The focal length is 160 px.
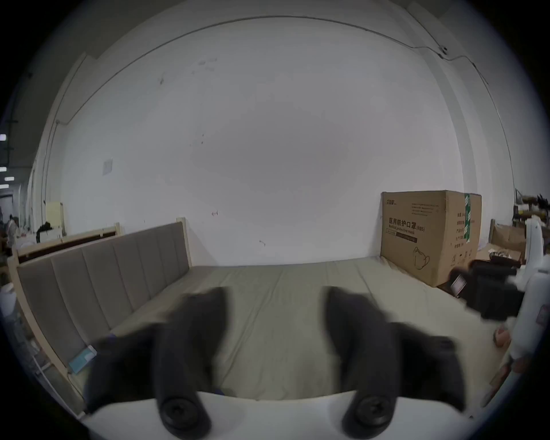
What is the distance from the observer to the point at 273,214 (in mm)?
1093

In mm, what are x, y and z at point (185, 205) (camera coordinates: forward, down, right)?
(1108, -113, -678)

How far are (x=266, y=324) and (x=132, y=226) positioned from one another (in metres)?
1.470

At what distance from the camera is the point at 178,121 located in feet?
3.393

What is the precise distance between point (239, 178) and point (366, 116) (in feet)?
3.579

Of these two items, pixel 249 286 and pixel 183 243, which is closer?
pixel 249 286

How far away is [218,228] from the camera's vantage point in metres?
1.116

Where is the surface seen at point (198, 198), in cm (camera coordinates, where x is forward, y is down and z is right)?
(109.7, -16.5, -56.0)

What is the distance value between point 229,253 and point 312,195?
71.1 cm

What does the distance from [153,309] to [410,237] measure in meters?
1.429

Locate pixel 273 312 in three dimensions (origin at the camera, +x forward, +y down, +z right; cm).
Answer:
(58.9, 36.9, -0.7)

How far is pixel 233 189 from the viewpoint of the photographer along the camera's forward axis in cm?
108.1

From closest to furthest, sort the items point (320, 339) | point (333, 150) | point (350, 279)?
point (320, 339) < point (350, 279) < point (333, 150)

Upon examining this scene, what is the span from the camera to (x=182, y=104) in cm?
101.5

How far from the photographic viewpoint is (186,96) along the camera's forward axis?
3.295 feet

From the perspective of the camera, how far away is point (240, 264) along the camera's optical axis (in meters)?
1.141

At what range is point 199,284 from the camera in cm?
84.1

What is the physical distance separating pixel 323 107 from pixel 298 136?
0.325 m

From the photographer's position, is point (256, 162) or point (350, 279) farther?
point (256, 162)

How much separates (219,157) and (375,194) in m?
1.162

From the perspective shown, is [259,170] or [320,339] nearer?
[320,339]

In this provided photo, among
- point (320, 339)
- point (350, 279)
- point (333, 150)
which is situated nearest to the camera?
point (320, 339)

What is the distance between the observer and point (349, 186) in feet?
3.455
